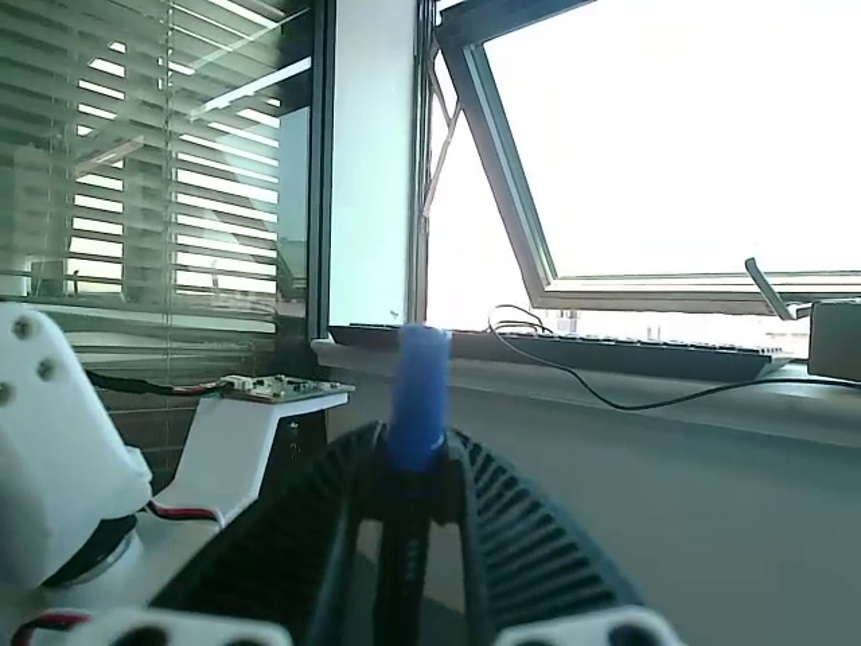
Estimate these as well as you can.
Along its longest axis, how long is the blue cap (mm)? Return JSON. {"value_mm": 29}
Would the blue cap make it through a 21 mm-wide passage? Return JSON. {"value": true}
Camera-to-blue cap range (mm)? Return JSON. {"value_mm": 121}
